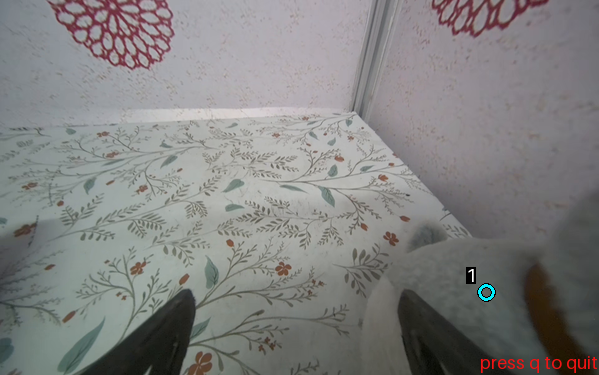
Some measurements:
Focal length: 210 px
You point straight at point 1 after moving 3.1 inches to the right and 0.4 inches up.
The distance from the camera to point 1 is 3.4 inches.
